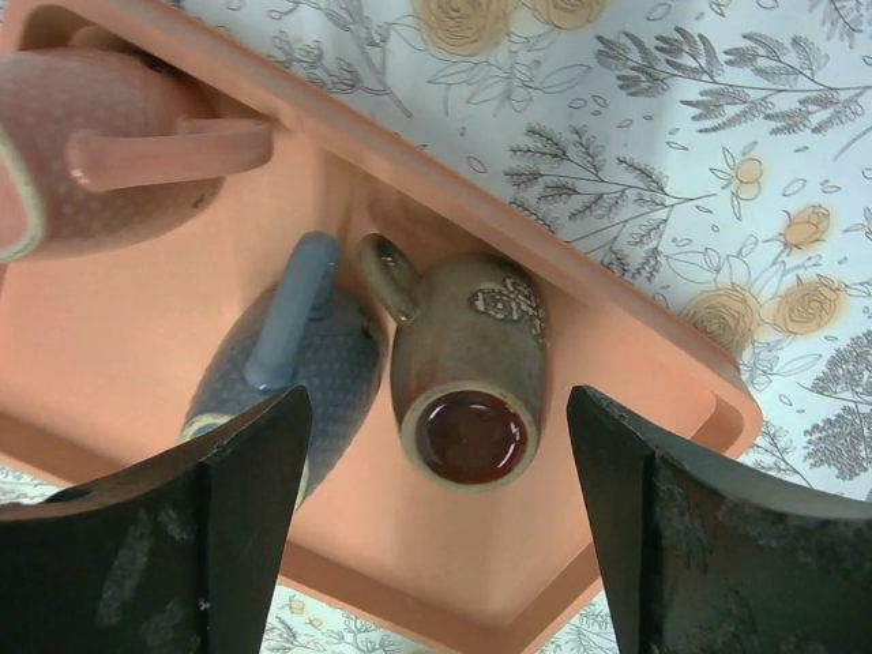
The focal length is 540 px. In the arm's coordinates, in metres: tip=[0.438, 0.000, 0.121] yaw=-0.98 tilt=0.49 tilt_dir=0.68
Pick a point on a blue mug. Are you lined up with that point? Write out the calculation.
Blue mug: pixel (307, 334)
Spot straight below the gripper: (436, 390)
Gap right in the image ≈ -0.050 m
Gap up in the image ≈ 0.001 m
Image right, in the arm's axes = (cos(yaw), sin(yaw)) = (cos(-0.98), sin(-0.98)) = (0.557, -0.830)
Image up, in the arm's axes = (-sin(yaw), cos(yaw)) = (0.830, 0.557)
Move = gap right × image right + gap up × image up = -0.050 × (0.557, -0.830) + 0.001 × (0.830, 0.557) = (-0.027, 0.042) m
New position = tip + move = (0.438, 0.000) + (-0.027, 0.042) = (0.411, 0.042) m
Length of the move = √((-0.027)² + 0.042²) = 0.050 m
Lined up (within 0.02 m)? 0.050 ≥ 0.02, so no
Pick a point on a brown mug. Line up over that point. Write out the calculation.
Brown mug: pixel (470, 348)
Spot straight below the gripper: (436, 390)
Gap right in the image ≈ 0.010 m
Gap up in the image ≈ 0.008 m
Image right, in the arm's axes = (cos(yaw), sin(yaw)) = (cos(-0.98), sin(-0.98)) = (0.557, -0.830)
Image up, in the arm's axes = (-sin(yaw), cos(yaw)) = (0.830, 0.557)
Move = gap right × image right + gap up × image up = 0.010 × (0.557, -0.830) + 0.008 × (0.830, 0.557) = (0.012, -0.004) m
New position = tip + move = (0.438, 0.000) + (0.012, -0.004) = (0.450, -0.004) m
Length of the move = √(0.012² + (-0.004)²) = 0.013 m
Lined up to begin with (within 0.02 m)? 0.013 < 0.02, so yes
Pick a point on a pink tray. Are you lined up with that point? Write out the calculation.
Pink tray: pixel (111, 337)
Spot straight below the gripper: (436, 390)
Gap right in the image ≈ -0.164 m
Gap up in the image ≈ -0.021 m (measured in the arm's xy plane; from this camera angle, the point appears above the landing spot)
Image right, in the arm's axes = (cos(yaw), sin(yaw)) = (cos(-0.98), sin(-0.98)) = (0.557, -0.830)
Image up, in the arm's axes = (-sin(yaw), cos(yaw)) = (0.830, 0.557)
Move = gap right × image right + gap up × image up = -0.164 × (0.557, -0.830) + (-0.021) × (0.830, 0.557) = (-0.109, 0.124) m
New position = tip + move = (0.438, 0.000) + (-0.109, 0.124) = (0.329, 0.124) m
Length of the move = √((-0.109)² + 0.124²) = 0.165 m
Lined up (within 0.02 m)? 0.165 ≥ 0.02, so no
